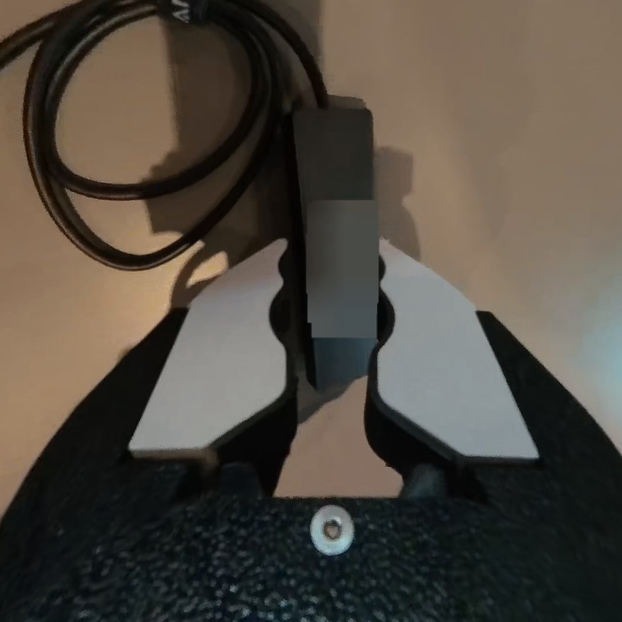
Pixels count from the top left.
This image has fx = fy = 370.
Point <181, 216> or point <530, 319>: which one is nearer the camera?
point <181, 216>

Say the depth of point <55, 108>. (in millimetres) Number only.
109

the camera and point <119, 116> more than 200 millimeters apart? Write 1 for yes and 0 for no.
0

